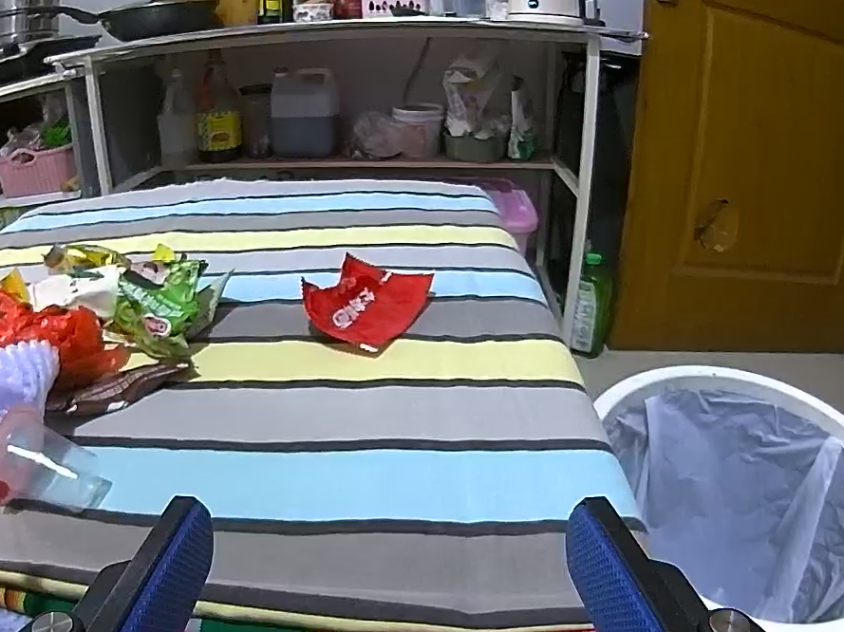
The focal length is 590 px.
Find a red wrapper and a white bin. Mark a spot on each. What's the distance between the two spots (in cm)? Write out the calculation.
Red wrapper: at (365, 309), depth ≈ 37.7 cm
White bin: at (759, 497), depth ≈ 39.6 cm
Gap in the image plane ≈ 34.9 cm
Depth gap = 39.6 − 37.7 = 1.9 cm
Distance = √(gap in the image plane² + depth gap²) = √(34.9² + 1.9²) = 35.0 cm
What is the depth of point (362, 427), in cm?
28.4
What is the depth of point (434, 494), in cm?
24.3
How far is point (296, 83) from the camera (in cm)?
128.6
